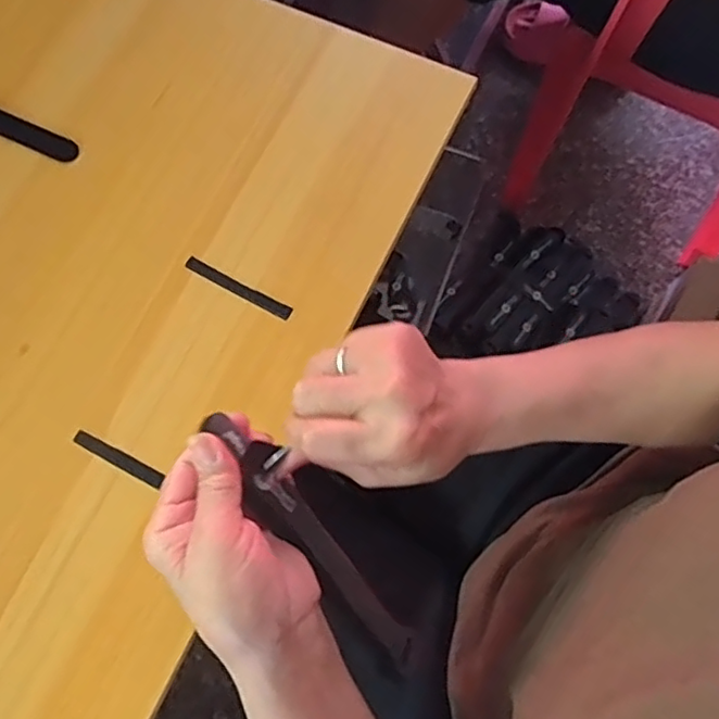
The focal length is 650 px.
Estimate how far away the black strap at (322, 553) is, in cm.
36.6
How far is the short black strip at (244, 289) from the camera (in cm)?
45.8
